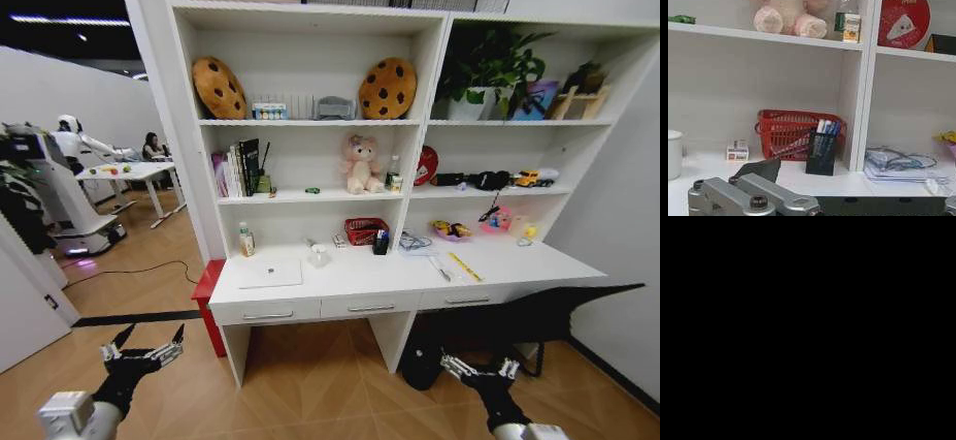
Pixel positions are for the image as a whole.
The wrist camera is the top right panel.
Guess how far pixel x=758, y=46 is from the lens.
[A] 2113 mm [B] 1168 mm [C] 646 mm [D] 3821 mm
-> B
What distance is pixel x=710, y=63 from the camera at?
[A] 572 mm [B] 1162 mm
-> B
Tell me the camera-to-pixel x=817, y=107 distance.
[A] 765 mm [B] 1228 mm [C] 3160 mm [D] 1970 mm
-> B
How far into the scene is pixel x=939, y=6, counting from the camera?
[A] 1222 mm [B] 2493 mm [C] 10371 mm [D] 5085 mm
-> A
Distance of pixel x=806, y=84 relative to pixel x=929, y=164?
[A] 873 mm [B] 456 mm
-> B
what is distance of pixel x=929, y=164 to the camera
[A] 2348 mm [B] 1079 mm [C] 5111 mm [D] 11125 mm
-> B
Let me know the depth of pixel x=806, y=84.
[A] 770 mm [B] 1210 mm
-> B
